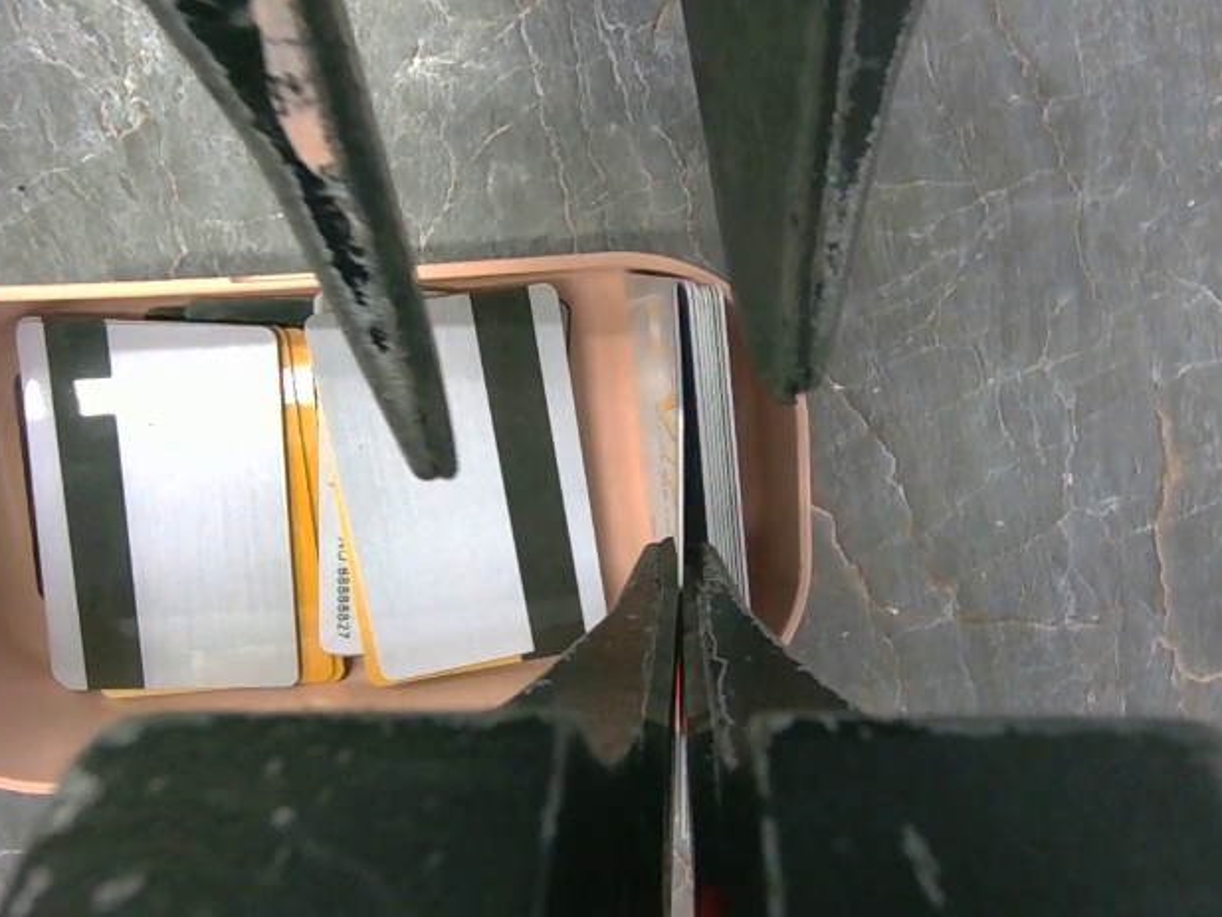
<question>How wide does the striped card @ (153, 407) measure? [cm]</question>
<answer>A gripper closing on the striped card @ (153, 407) needs an opening of about 5.6 centimetres.</answer>
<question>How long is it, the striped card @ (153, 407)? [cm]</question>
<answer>Tip to tip, the striped card @ (153, 407) measures about 8.5 centimetres.</answer>
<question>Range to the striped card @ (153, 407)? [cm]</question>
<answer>Measured from the camera, the striped card @ (153, 407) is 18.7 centimetres away.</answer>
